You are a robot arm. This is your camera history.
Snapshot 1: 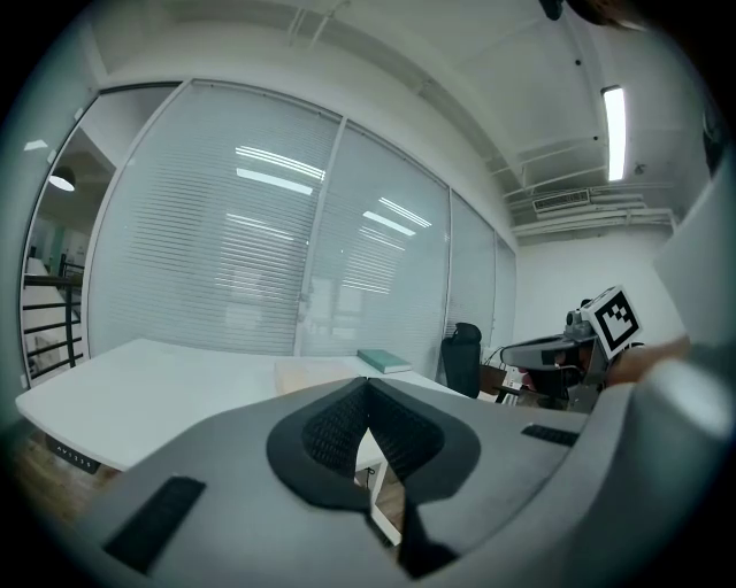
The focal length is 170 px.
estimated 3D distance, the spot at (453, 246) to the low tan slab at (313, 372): 1.41 meters
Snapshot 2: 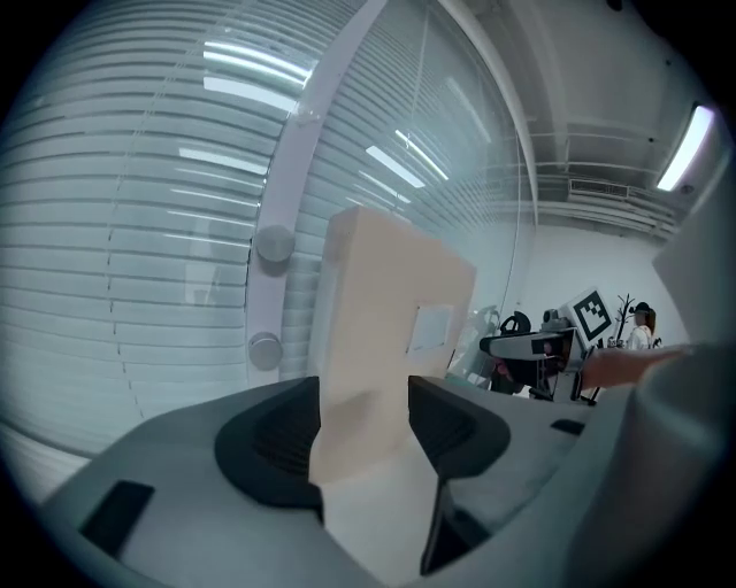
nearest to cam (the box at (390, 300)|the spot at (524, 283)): the box at (390, 300)
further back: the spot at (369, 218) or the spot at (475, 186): the spot at (475, 186)
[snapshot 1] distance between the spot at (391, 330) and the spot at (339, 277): 0.45 meters
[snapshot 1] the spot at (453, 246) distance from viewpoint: 1.37 meters
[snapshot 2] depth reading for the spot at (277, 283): 0.14 meters
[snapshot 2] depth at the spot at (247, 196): 0.13 meters
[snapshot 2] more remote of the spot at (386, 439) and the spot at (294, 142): the spot at (386, 439)
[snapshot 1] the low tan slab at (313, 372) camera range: 0.50 meters
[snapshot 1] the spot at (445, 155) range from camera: 1.39 meters
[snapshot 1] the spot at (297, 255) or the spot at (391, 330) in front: the spot at (297, 255)
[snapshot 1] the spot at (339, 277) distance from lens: 0.87 meters
